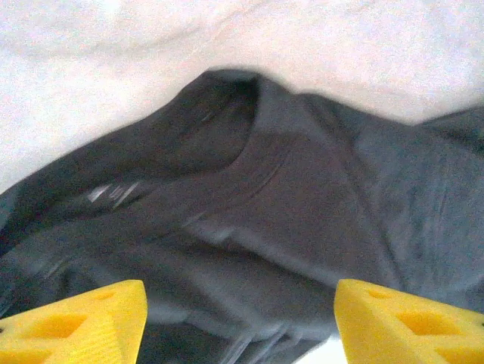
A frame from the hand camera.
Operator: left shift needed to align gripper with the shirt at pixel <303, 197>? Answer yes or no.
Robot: No.
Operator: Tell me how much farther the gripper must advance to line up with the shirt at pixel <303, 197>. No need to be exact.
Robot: 0.10 metres forward.
